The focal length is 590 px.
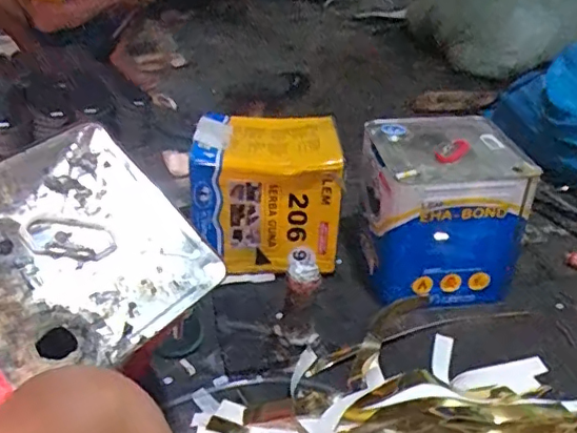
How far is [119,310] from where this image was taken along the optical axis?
55.7 cm

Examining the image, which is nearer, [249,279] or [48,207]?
[48,207]

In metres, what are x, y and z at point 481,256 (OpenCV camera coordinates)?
(0.315, 0.066, 0.955)

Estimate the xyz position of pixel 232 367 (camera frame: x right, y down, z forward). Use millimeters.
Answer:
(-84, 224, 870)

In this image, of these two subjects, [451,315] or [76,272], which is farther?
[451,315]

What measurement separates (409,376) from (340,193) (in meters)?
0.31

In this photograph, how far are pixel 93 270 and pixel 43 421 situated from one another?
24.5cm

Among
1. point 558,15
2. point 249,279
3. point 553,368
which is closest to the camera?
point 553,368

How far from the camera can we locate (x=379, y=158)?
950 millimetres

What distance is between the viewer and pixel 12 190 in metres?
0.57

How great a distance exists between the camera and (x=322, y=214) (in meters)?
0.99

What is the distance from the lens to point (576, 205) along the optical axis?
127.6 centimetres

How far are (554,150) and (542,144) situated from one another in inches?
1.12

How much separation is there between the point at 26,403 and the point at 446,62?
1.99m

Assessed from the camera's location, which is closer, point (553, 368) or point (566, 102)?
point (553, 368)

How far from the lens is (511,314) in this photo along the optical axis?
3.206 feet

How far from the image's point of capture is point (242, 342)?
88.6 centimetres

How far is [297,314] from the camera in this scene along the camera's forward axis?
90.7 centimetres

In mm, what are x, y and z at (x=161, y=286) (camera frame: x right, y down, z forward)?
(-127, 70, 585)

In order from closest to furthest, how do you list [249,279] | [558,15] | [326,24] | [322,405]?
1. [322,405]
2. [249,279]
3. [558,15]
4. [326,24]

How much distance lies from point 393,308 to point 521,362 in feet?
0.69

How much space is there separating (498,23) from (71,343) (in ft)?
6.27

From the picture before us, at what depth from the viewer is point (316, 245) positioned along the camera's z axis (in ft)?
3.31
